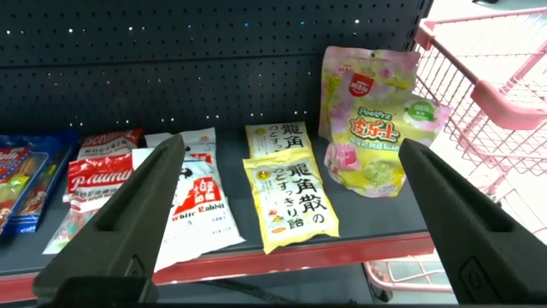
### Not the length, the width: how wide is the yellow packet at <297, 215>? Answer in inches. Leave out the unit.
4.7

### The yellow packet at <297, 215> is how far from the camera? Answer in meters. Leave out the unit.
0.452

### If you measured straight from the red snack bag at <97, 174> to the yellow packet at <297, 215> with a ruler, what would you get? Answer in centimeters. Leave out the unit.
35.4

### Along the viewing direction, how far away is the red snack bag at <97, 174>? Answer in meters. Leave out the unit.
0.491

